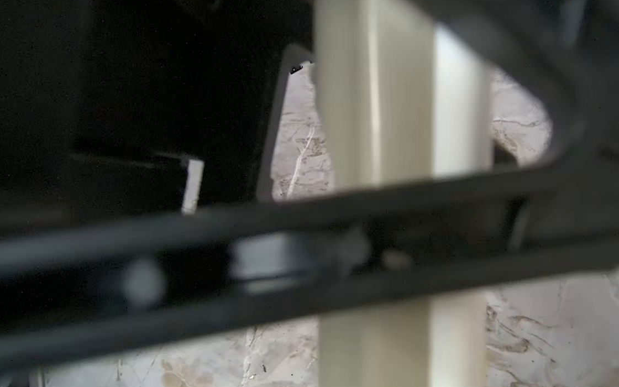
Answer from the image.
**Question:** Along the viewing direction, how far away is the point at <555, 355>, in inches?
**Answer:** It's about 9.7 inches away.

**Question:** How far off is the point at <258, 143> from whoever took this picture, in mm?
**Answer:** Roughly 91 millimetres from the viewpoint.

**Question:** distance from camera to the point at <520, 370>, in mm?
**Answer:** Looks like 248 millimetres.

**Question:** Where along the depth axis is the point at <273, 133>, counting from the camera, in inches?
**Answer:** About 3.7 inches from the camera.

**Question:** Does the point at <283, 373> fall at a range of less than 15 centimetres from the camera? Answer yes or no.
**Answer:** no

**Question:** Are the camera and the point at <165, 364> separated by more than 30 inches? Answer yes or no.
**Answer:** no

